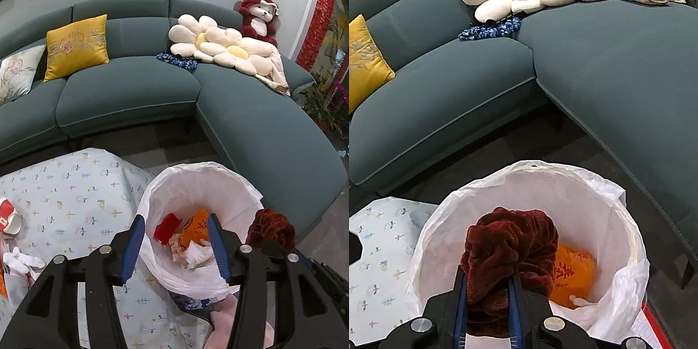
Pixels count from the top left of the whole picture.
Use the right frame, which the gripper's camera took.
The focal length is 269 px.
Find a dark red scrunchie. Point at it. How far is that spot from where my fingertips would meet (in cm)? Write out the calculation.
Where the fingertips would meet: at (490, 282), depth ≈ 12.9 cm
Dark red scrunchie: at (508, 250), depth ≈ 11.7 cm
Forward = object depth - fingertip depth = 11.7 - 12.9 = -1.2 cm
Right of the fingertips ≈ 0.8 cm
Down from the fingertips ≈ -1.8 cm
Straight-line distance = √(forward² + right² + down²) = √((-1.2)² + 0.8² + (-1.8)²) = 2.3 cm
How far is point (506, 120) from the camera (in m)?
0.870
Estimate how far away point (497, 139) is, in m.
1.126
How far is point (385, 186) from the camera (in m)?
0.883
